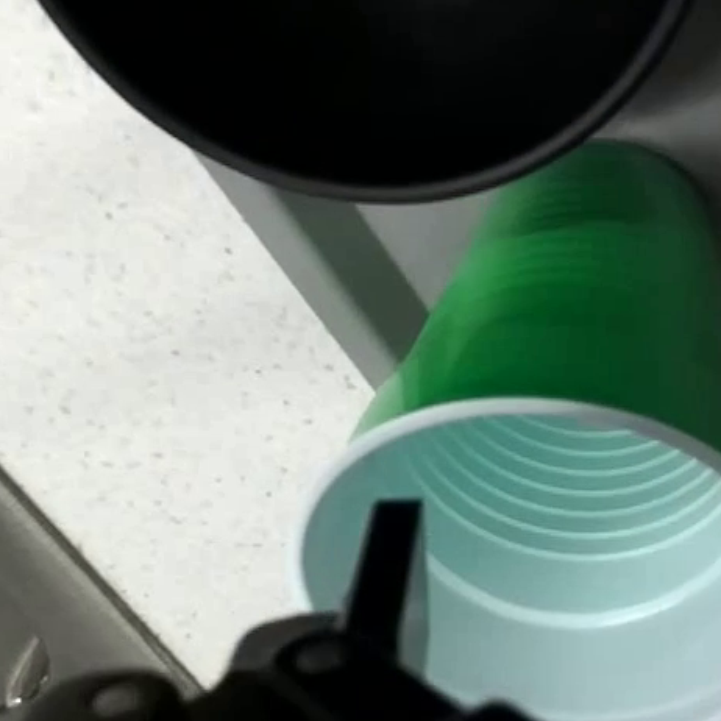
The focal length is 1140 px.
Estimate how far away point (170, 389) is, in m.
0.344
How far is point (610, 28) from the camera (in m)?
0.201
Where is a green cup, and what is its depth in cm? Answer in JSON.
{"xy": [623, 596], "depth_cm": 24.2}
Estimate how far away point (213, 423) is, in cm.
35.1
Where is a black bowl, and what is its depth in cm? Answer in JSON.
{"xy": [380, 22], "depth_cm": 23.1}
